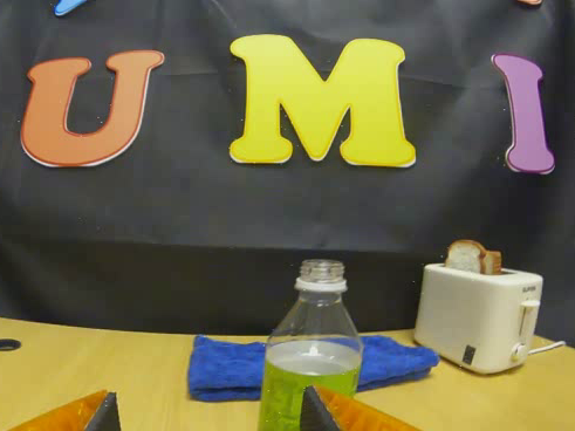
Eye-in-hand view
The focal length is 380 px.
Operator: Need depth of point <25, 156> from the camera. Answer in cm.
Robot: 55.8 cm
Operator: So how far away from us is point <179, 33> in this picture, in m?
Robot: 0.635 m
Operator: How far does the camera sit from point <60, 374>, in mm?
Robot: 359 mm
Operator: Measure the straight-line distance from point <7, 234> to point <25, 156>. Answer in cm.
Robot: 17.1 cm
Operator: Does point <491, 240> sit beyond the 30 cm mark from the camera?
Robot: yes
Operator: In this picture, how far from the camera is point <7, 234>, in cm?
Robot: 53.2 cm
